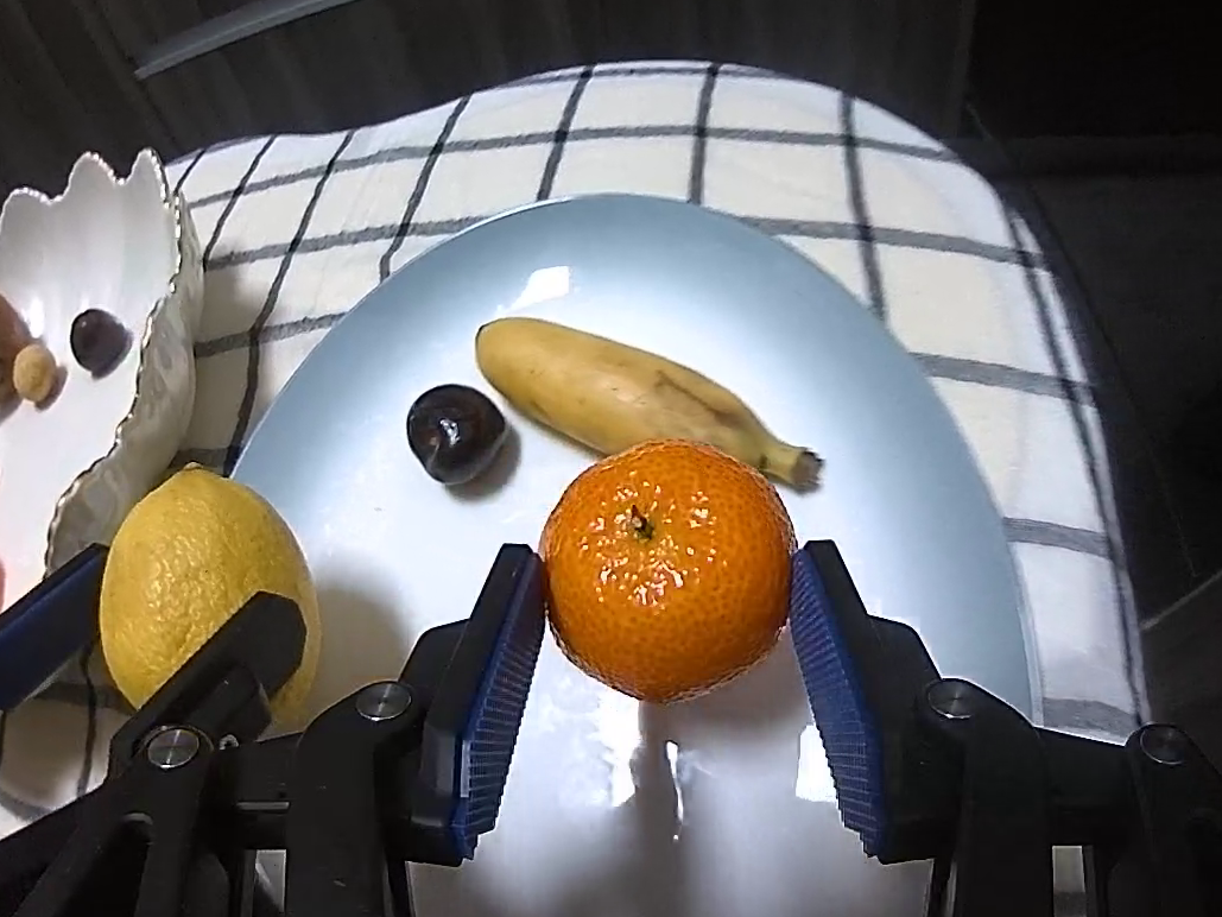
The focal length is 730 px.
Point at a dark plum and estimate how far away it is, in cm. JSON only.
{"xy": [453, 431], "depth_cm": 20.0}
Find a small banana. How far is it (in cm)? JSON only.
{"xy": [631, 402], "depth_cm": 19.2}
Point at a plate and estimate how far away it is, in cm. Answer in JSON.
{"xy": [654, 265], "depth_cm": 24.0}
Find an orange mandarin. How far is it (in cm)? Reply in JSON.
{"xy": [666, 568], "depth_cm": 11.1}
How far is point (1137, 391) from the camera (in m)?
0.512
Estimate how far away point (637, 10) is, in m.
0.722
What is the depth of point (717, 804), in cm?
15.3
